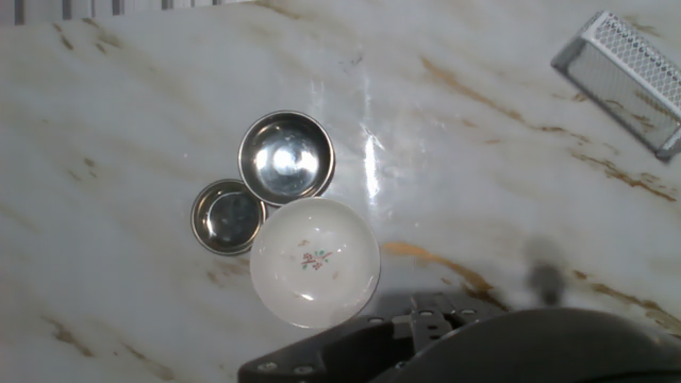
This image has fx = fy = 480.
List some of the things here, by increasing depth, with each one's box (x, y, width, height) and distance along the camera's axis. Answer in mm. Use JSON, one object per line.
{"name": "white floral bowl", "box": [250, 198, 130, 130], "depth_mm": 389}
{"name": "metal grater", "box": [551, 11, 130, 150], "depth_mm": 390}
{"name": "stainless steel bowl", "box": [192, 180, 75, 75], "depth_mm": 397}
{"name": "stainless steel bowl", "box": [238, 111, 97, 94], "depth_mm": 398}

